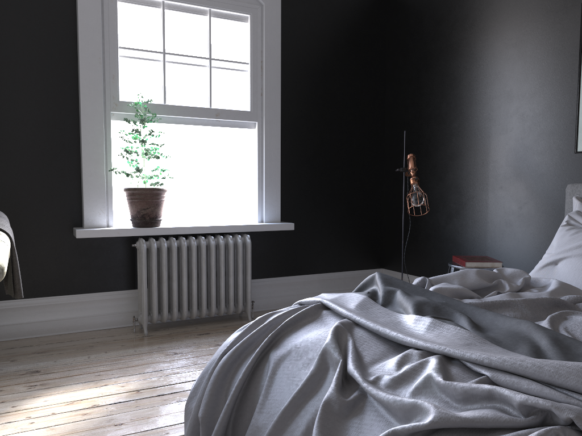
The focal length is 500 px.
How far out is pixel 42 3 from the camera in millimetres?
4104

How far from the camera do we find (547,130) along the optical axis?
3.96m

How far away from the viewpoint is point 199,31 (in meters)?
4.62

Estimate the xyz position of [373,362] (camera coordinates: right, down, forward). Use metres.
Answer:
(0.30, 0.49, 1.85)

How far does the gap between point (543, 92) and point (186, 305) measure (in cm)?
343

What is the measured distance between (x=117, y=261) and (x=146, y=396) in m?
1.79

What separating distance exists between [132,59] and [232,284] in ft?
7.10

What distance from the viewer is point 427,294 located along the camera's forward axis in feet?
7.76

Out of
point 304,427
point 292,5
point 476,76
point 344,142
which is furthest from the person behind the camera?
point 344,142

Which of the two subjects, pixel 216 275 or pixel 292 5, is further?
pixel 292 5

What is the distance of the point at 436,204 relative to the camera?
16.6ft

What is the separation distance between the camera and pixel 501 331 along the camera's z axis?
1.90m

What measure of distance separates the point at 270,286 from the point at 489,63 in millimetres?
2943

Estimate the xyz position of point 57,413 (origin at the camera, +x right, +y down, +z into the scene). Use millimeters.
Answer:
(-1298, 1030, 2803)

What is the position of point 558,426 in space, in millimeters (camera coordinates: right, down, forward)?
(623, 462, 1172)

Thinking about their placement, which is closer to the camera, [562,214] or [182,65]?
[562,214]

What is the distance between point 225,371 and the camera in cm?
225

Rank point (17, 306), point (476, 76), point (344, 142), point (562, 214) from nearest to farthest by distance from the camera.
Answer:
point (562, 214) < point (17, 306) < point (476, 76) < point (344, 142)

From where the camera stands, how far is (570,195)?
3.64 meters

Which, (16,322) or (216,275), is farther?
(216,275)

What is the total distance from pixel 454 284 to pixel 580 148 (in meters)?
1.81

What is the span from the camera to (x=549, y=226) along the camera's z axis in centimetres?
397

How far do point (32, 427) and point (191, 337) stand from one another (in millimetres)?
1698
